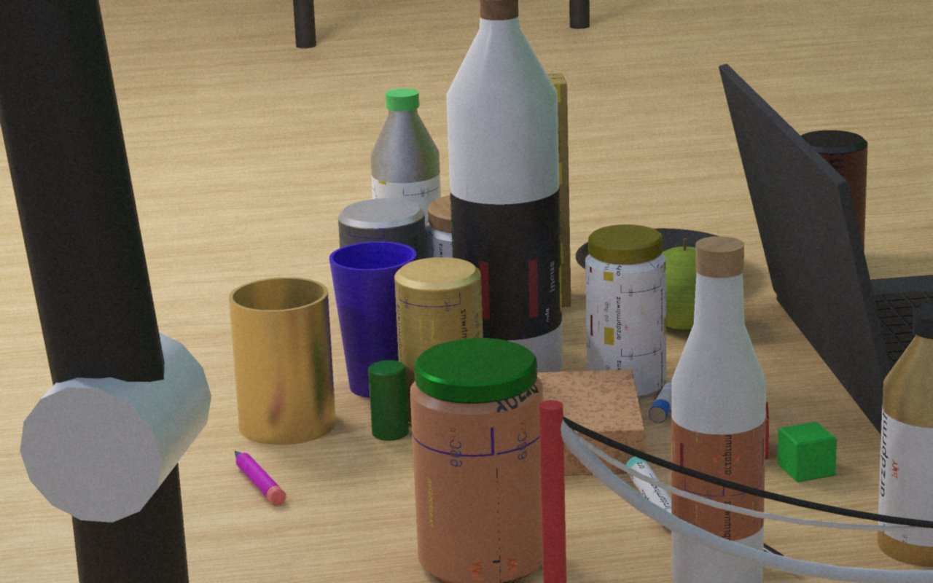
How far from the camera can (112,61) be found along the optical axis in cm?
277.4

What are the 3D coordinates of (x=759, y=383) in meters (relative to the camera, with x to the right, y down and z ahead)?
(0.184, 0.058, 1.304)

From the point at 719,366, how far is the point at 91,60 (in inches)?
17.01

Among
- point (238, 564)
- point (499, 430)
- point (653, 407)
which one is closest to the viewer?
point (499, 430)

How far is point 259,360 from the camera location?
5.139 feet

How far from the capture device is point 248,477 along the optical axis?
1526mm

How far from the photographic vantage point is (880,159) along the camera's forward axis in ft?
7.324

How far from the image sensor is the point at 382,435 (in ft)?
5.204

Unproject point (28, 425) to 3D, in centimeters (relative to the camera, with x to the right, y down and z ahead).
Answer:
(-25.0, 7.6, 118.1)

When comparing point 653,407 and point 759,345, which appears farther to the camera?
point 759,345

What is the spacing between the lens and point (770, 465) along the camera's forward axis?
1.524 meters

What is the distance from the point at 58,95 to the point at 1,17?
0.166 feet

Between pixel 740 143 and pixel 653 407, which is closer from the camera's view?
pixel 653 407

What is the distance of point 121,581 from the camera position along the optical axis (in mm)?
1222

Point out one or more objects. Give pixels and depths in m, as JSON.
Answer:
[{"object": "battery", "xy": [662, 405], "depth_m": 1.599}, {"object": "marker", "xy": [260, 478], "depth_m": 1.506}]

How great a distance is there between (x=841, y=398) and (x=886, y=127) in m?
0.785

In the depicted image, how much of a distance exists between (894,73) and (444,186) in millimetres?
688

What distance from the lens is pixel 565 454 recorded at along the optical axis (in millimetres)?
1512
